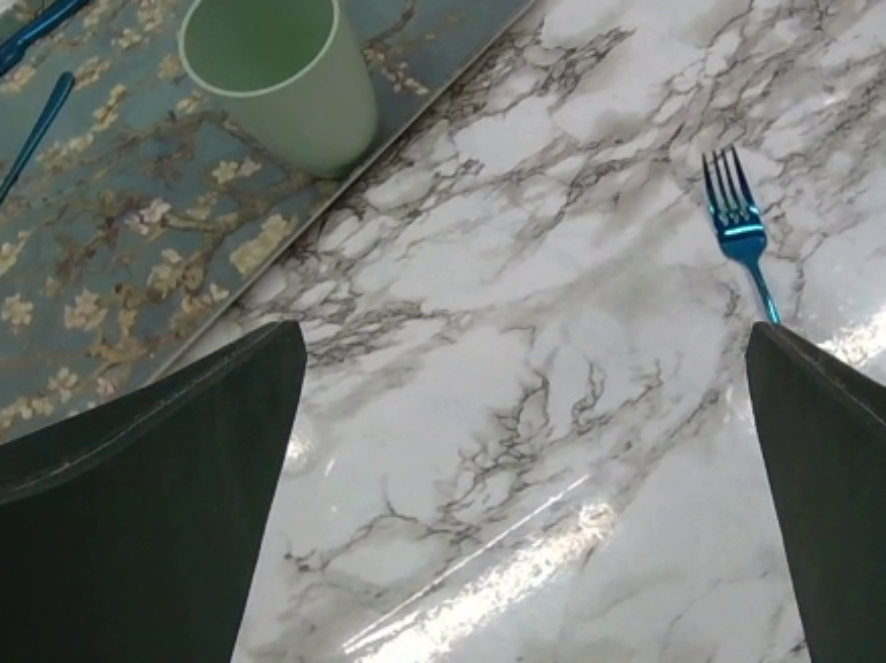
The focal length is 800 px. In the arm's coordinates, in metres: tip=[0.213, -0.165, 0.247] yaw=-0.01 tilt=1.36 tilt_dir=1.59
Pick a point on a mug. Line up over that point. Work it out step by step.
Mug: pixel (266, 39)
Going straight down, the gripper lands at: (623, 522)
Gap right in the image ≈ -0.170 m
Gap up in the image ≈ 0.230 m
Image right, in the arm's axes = (cos(yaw), sin(yaw)) = (cos(-0.01), sin(-0.01)) = (1.000, -0.010)
Image up, in the arm's axes = (-sin(yaw), cos(yaw)) = (0.010, 1.000)
Move = gap right * image right + gap up * image up = -0.170 * (1.000, -0.010) + 0.230 * (0.010, 1.000) = (-0.168, 0.232) m
Target = tip + move = (0.213, -0.165) + (-0.168, 0.232) = (0.045, 0.067) m
Distance to move = sqrt((-0.168)^2 + 0.232^2) = 0.286 m
Already lined up (within 0.02 m)? 0.286 >= 0.02, so no
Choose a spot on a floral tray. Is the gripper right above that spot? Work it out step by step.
Floral tray: pixel (150, 213)
Going straight down, the gripper lands at: (623, 522)
Gap right in the image ≈ -0.271 m
Gap up in the image ≈ 0.177 m
Image right, in the arm's axes = (cos(yaw), sin(yaw)) = (cos(-0.01), sin(-0.01)) = (1.000, -0.010)
Image up, in the arm's axes = (-sin(yaw), cos(yaw)) = (0.010, 1.000)
Move = gap right * image right + gap up * image up = -0.271 * (1.000, -0.010) + 0.177 * (0.010, 1.000) = (-0.269, 0.180) m
Target = tip + move = (0.213, -0.165) + (-0.269, 0.180) = (-0.056, 0.015) m
Distance to move = sqrt((-0.269)^2 + 0.180^2) = 0.324 m
Lined up (within 0.02 m)? 0.324 >= 0.02, so no
